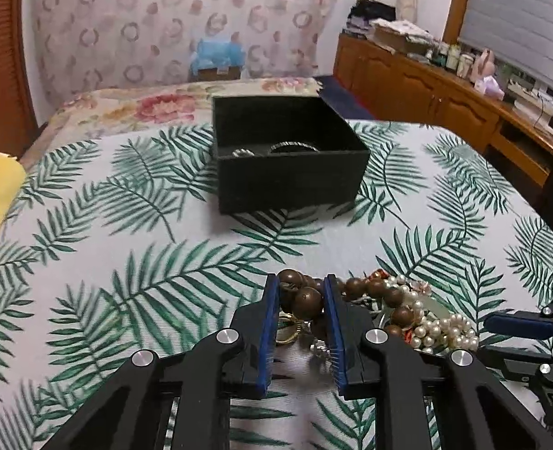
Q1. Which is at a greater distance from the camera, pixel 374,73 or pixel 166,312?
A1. Depth comparison of pixel 374,73 and pixel 166,312: the farther is pixel 374,73.

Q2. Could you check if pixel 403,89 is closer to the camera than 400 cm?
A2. Yes

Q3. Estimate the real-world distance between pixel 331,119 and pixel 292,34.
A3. The distance of pixel 331,119 from pixel 292,34 is about 199.4 cm.

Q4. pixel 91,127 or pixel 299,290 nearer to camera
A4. Checking pixel 91,127 against pixel 299,290, the one with less depth is pixel 299,290.

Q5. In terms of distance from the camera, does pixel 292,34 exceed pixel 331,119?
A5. Yes

